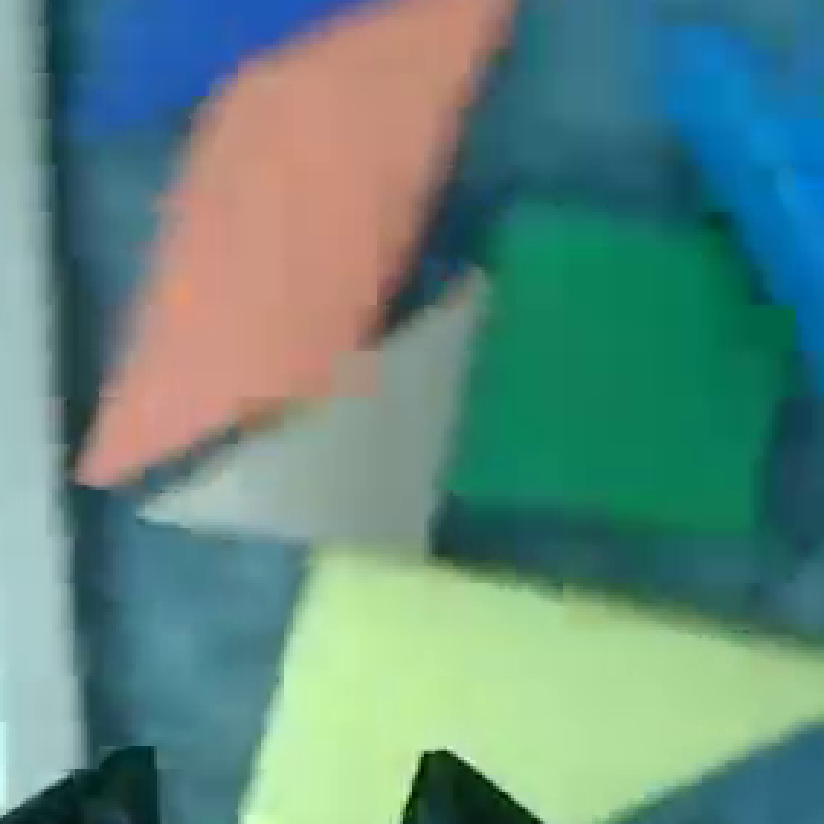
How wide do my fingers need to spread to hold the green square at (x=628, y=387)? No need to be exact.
4 cm
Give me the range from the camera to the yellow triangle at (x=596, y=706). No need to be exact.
16 cm
